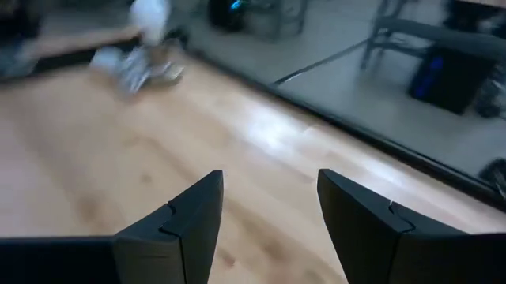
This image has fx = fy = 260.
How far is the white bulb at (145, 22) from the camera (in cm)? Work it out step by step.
Physical span ≈ 6.1 cm
Edge pixels: (132, 22), (167, 22)
Span in the image = 167 − 132 = 35 px
Depth = focal length × physical span ÷ span in the image = 260 × 6.1 ÷ 35 = 45.3 cm
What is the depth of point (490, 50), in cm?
191.5
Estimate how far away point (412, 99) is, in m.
2.358
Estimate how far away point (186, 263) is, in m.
0.065
